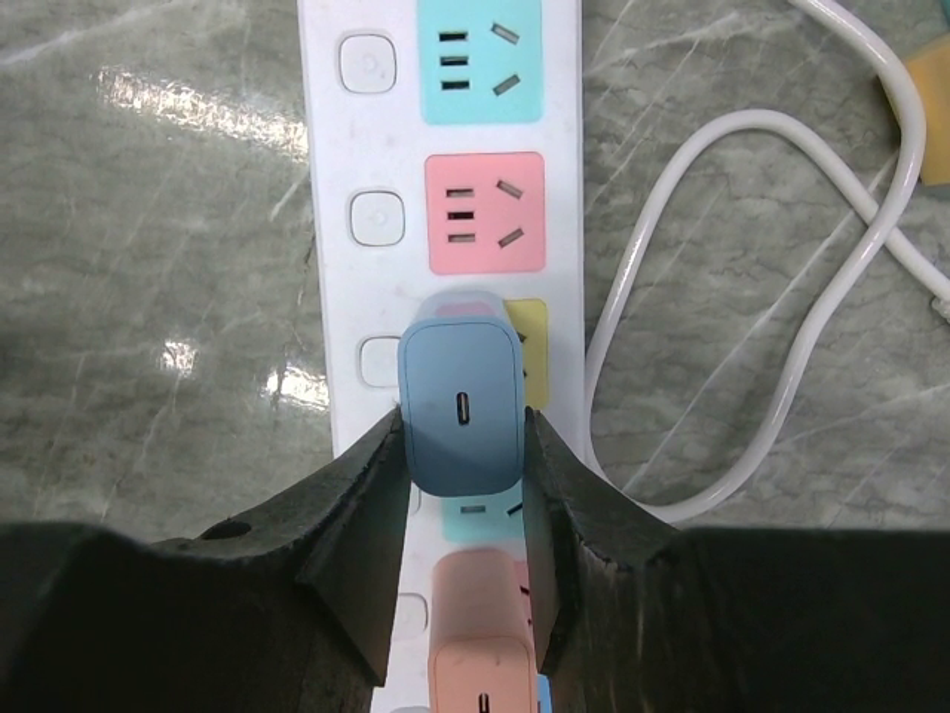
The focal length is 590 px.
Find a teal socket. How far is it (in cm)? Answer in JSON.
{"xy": [480, 48], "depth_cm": 15.9}
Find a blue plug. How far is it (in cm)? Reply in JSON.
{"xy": [460, 349], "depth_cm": 12.8}
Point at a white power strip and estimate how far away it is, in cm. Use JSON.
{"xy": [480, 216], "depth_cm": 16.7}
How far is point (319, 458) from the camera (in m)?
0.209
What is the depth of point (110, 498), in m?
0.207
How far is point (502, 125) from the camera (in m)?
0.163
